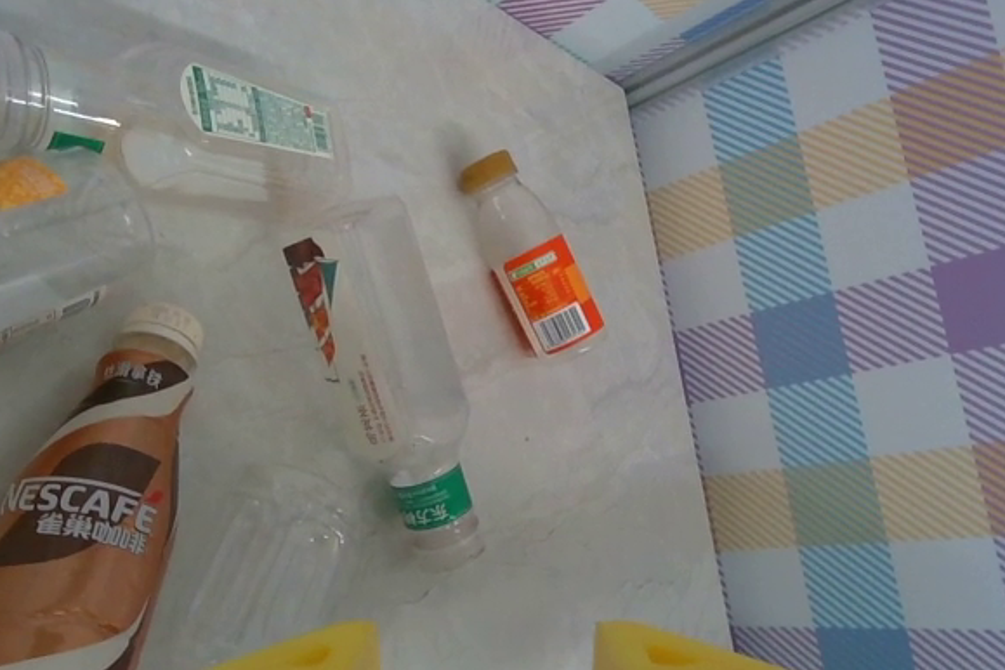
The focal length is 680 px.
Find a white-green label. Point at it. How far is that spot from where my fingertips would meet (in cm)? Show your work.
Where the fingertips would meet: at (487, 656), depth ≈ 9.3 cm
White-green label: at (249, 110), depth ≈ 30.2 cm
Forward = object depth - fingertip depth = 30.2 - 9.3 = 20.9 cm
Right of the fingertips ≈ -10.4 cm
Down from the fingertips ≈ -16.4 cm
Total distance = sqrt(forward^2 + right^2 + down^2) = sqrt(20.9^2 + (-10.4)^2 + (-16.4)^2) = 28.5 cm
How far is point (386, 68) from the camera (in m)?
0.47
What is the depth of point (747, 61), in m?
0.74
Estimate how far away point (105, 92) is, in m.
0.27
